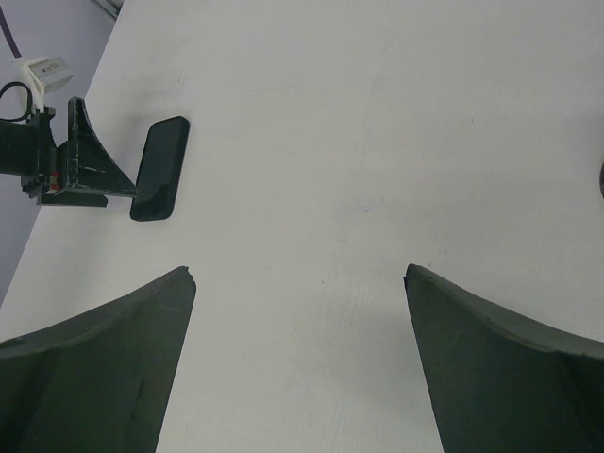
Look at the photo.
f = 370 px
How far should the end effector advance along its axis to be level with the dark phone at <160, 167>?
12.0 in
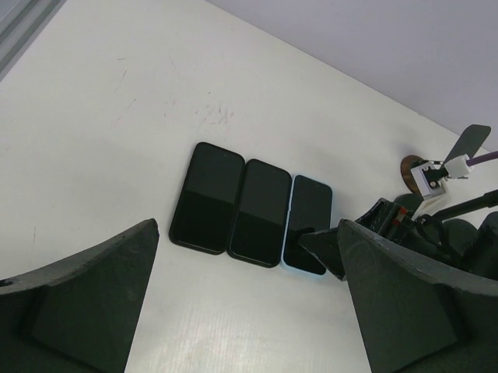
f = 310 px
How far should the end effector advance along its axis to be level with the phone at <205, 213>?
5.7 in
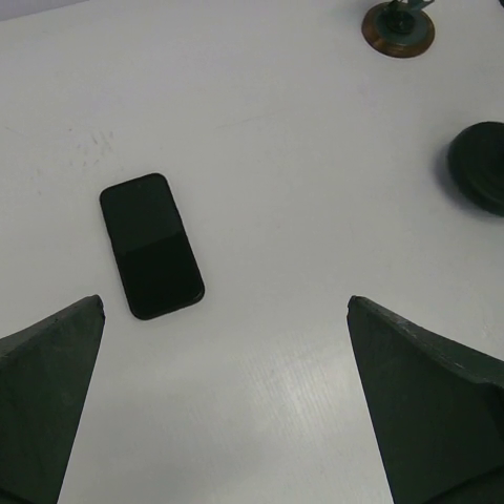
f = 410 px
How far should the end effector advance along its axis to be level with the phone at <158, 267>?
6.8 in
